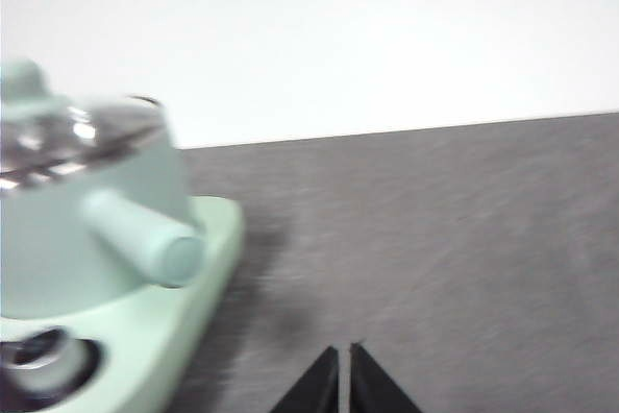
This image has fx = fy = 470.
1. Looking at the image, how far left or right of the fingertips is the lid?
With respect to the gripper tips, the lateral displacement of the lid is 18.0 cm to the left.
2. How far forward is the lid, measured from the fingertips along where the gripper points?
The fingertips would draw even with the lid after a forward move of 19.9 cm.
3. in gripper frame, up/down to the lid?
For the arm to point straight at the lid, its up/down shift in the gripper's own frame is 3.1 cm up.
